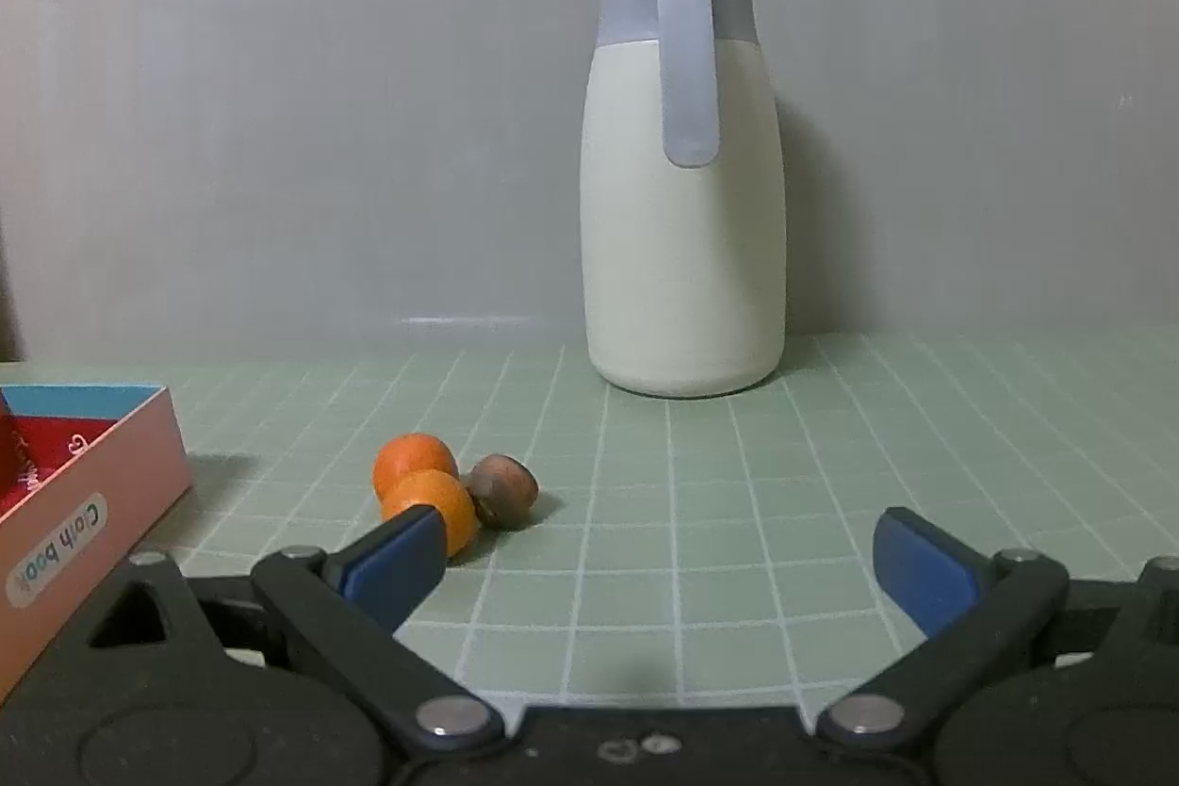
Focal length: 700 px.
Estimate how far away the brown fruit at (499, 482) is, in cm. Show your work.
Actual span ≈ 3.3 cm
Edges: (487, 455), (520, 526)
Span in pixels = √((520 - 487)² + (526 - 455)²) = 78 px
Distance from the camera = focal length × actual span / span in pixels = 700 × 3.3 / 78 = 29.6 cm
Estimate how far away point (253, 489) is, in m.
0.31
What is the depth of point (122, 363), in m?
0.50
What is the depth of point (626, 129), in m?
0.37
